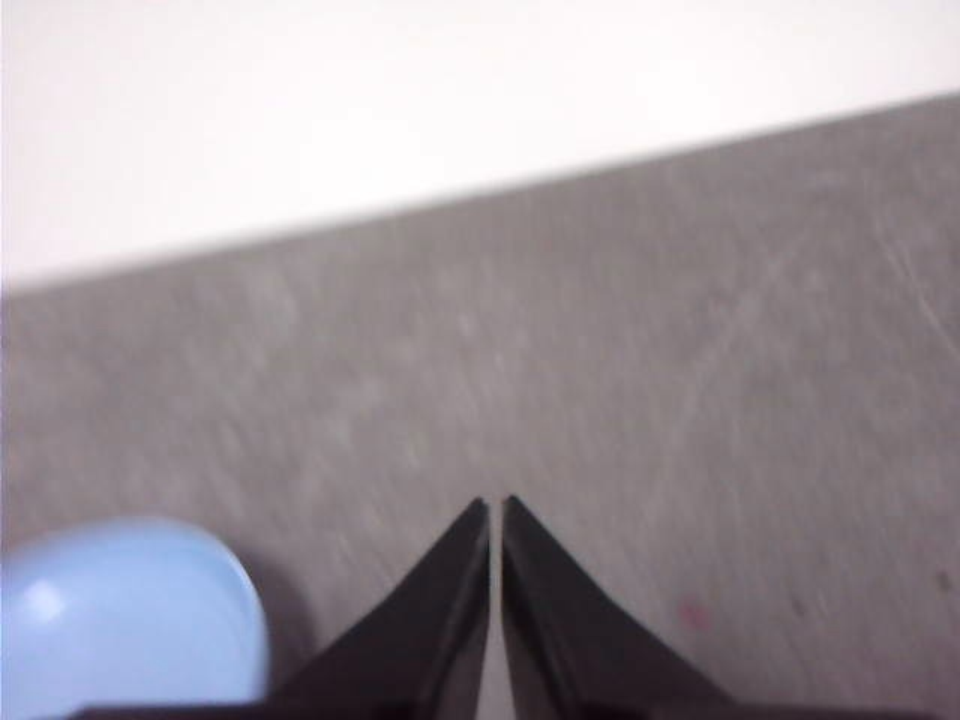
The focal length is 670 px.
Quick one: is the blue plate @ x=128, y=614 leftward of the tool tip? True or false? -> True
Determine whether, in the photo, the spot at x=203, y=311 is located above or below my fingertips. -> Above
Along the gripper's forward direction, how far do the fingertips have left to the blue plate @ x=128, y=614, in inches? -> 5 inches
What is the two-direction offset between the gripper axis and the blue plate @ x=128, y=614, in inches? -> Left by 6 inches, down by 6 inches
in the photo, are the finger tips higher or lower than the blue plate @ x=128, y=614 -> Higher
